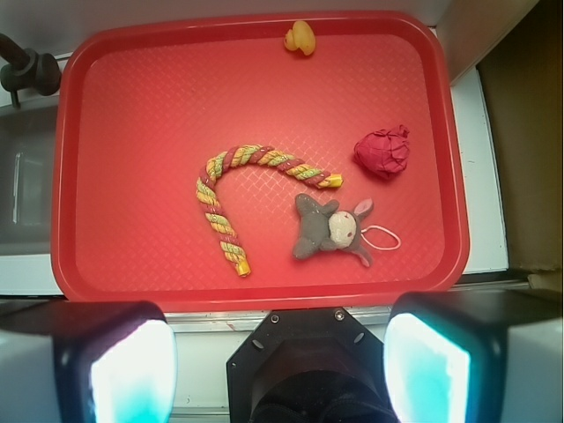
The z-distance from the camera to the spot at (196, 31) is 0.301 m.
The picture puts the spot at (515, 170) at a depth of 0.270 m.
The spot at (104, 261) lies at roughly 0.288 m from the camera.
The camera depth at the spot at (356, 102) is 0.299 m.
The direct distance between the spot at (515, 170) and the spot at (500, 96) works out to 0.078 m.
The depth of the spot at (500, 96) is 0.277 m.
